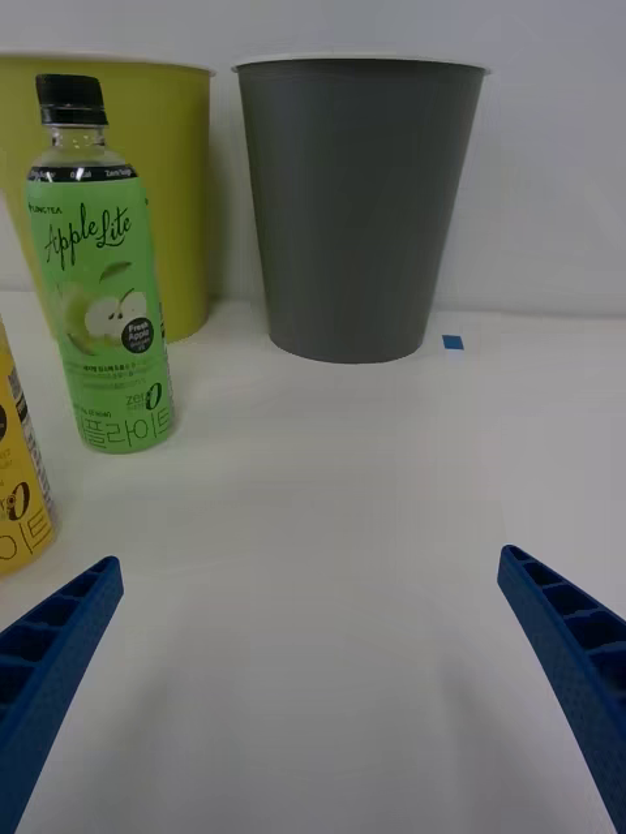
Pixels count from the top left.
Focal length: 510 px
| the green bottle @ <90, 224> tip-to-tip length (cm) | 20.2 |
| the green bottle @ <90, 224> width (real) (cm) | 5.9 |
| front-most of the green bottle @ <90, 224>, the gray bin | green bottle |
